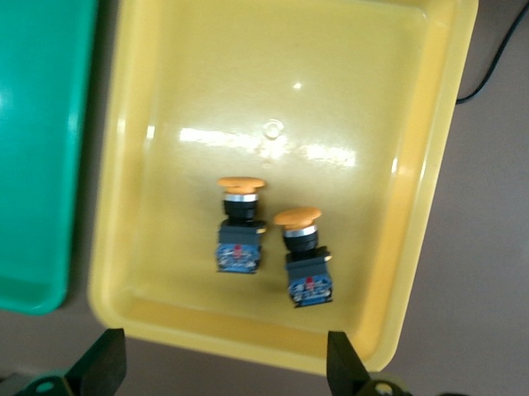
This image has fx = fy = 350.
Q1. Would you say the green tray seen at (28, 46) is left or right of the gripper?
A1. Left.

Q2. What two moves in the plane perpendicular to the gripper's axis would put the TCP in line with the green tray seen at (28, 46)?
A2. Left: 0.187 metres, up: 0.192 metres.

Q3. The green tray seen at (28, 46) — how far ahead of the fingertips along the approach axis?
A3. Approx. 0.164 metres.

